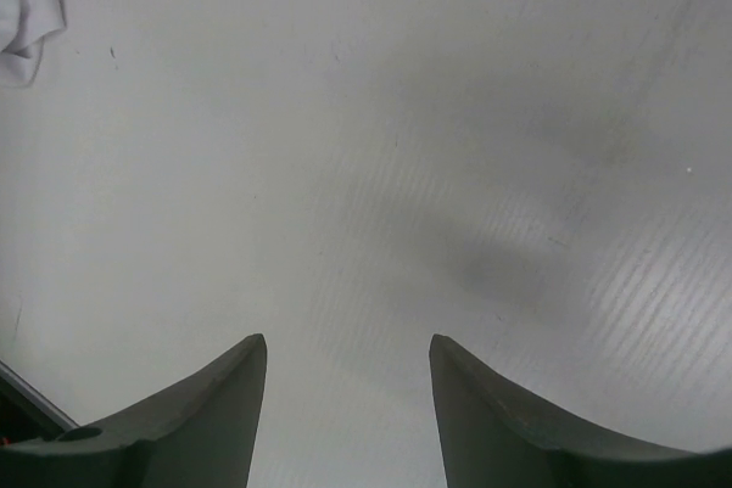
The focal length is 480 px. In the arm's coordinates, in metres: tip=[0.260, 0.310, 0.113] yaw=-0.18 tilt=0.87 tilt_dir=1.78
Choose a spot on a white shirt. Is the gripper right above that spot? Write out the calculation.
White shirt: pixel (17, 37)
Going straight down, the gripper lands at: (428, 316)
Offset right in the image: about -0.296 m
Offset up in the image: about 0.187 m
Image right, in the arm's axes = (cos(yaw), sin(yaw)) = (cos(-0.18), sin(-0.18)) = (0.984, -0.179)
Image up, in the arm's axes = (-sin(yaw), cos(yaw)) = (0.179, 0.984)
Move = offset right * image right + offset up * image up = -0.296 * (0.984, -0.179) + 0.187 * (0.179, 0.984) = (-0.258, 0.237) m
Target = tip + move = (0.260, 0.310) + (-0.258, 0.237) = (0.002, 0.547) m
Distance to move = sqrt((-0.258)^2 + 0.237^2) = 0.350 m
Lined up (within 0.02 m)? 0.350 >= 0.02, so no
